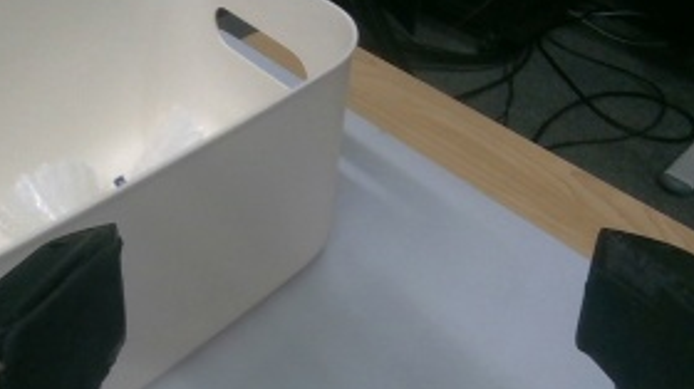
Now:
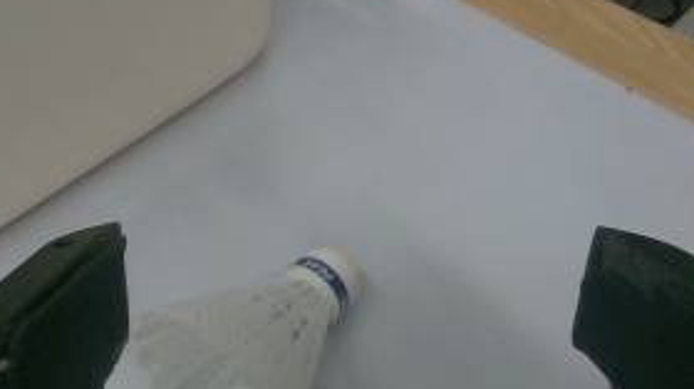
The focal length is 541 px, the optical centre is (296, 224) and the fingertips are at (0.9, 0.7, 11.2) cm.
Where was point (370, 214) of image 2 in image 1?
out of view
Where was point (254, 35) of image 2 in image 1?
[317, 236]
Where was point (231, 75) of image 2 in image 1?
[295, 277]
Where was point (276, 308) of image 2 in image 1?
out of view
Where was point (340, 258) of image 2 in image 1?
out of view
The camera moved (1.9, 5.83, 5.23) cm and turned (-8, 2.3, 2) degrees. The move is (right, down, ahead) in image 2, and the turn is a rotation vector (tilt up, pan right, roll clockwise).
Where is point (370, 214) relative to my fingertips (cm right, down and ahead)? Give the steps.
Match in image 1: out of view, so can't triangulate
Depth ≈ 23.7 cm
Right of the camera = (x - centre x) × depth / focal length = (370 - 296) × 23.7 / 541 = 3.2 cm
Down from the camera = (y - centre y) × depth / focal length = (214 - 224) × 23.7 / 541 = -0.4 cm
From the fingertips = (right, down, depth) - fingertips = (3.2, -0.4, 23.7) - (0.9, 0.7, 11.2) = (2.3, -1.1, 12.5) cm
Between the fingers? no
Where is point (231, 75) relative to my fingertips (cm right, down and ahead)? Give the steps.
Match in image 1: (295, 277)
Lens distortion: small
Without the rotation = (295, 277) rotated by (8, -2.3, -2) degrees = (274, 202)
Shift in y = 202 - 75 = 127 px
Pixels from centre = 202 - 224 = -22 px
Depth = (focal length × move down - pixels from centre × move ahead) / shift = (541 × 5.83 - (-22) × 5.23) / 127 = (3154.03 - (-115.06)) / 127 = 3269.09 / 127 = 25.7 cm
Right of the camera = (x - centre x) × depth / focal length = (231 - 296) × 25.7 / 541 = -3.1 cm
Down from the camera = (y - centre y) × depth / focal length = (75 - 224) × 25.7 / 541 = -7.1 cm
From the fingertips = (right, down, depth) - fingertips = (-3.1, -7.1, 25.7) - (0.9, 0.7, 11.2) = (-4.0, -7.8, 14.5) cm
Between the fingers? no
